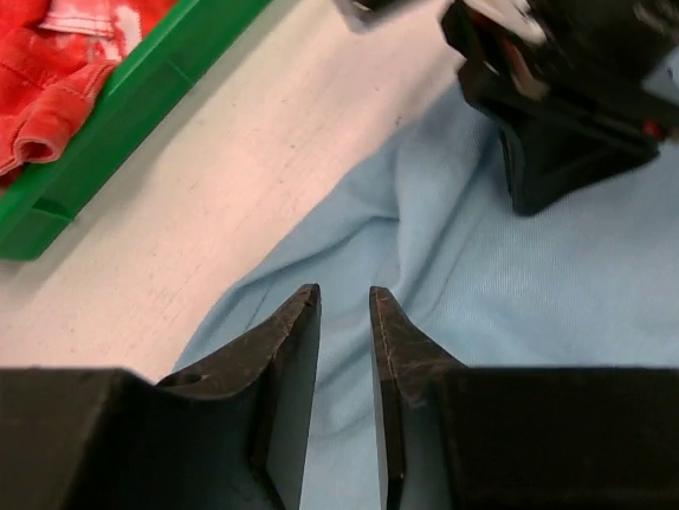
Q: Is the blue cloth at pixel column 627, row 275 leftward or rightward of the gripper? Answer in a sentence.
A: To reach the blue cloth at pixel column 627, row 275, the hand has to go right.
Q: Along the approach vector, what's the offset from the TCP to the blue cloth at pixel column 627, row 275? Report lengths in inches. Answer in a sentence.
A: In the gripper's forward direction, the gap from the tips to the blue cloth at pixel column 627, row 275 measures 2.8 inches.
